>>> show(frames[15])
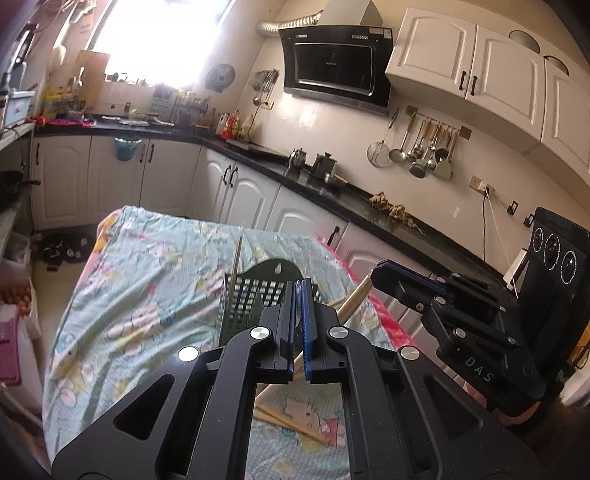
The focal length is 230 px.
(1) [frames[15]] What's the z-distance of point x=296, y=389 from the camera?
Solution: 315 mm
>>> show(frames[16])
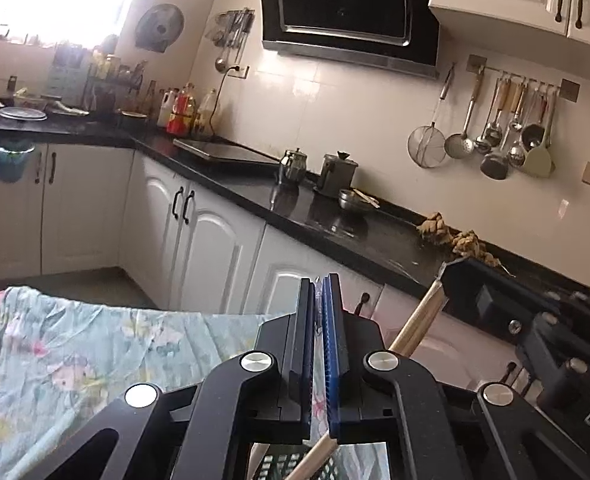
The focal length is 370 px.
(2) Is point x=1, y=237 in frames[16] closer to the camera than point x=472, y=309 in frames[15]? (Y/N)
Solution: N
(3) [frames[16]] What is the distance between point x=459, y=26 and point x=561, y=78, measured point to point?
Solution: 417 mm
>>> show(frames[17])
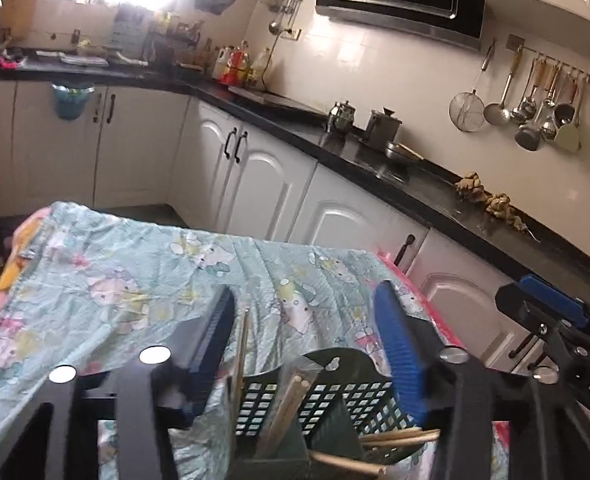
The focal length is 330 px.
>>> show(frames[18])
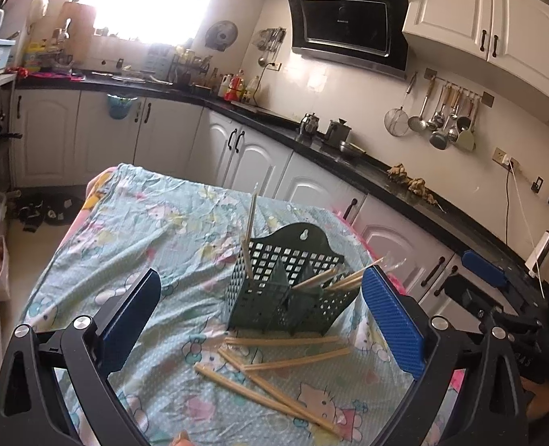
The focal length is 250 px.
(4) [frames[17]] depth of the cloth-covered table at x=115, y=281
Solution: 429 mm
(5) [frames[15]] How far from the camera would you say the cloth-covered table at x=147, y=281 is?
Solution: 388 mm
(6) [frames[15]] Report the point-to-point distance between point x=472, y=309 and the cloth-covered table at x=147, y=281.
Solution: 506 mm
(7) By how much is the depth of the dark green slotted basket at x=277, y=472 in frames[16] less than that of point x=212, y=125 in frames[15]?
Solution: 1471 mm
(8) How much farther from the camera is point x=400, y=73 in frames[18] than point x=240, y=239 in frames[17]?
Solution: 394 mm
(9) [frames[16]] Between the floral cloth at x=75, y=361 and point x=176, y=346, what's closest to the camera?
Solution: the floral cloth at x=75, y=361
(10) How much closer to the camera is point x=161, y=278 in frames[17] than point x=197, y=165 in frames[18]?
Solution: 1108 mm
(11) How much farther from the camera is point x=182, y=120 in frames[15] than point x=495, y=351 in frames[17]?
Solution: 940 mm
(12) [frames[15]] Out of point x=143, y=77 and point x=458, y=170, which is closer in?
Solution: point x=458, y=170
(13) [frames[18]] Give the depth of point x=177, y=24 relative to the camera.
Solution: 1401 mm
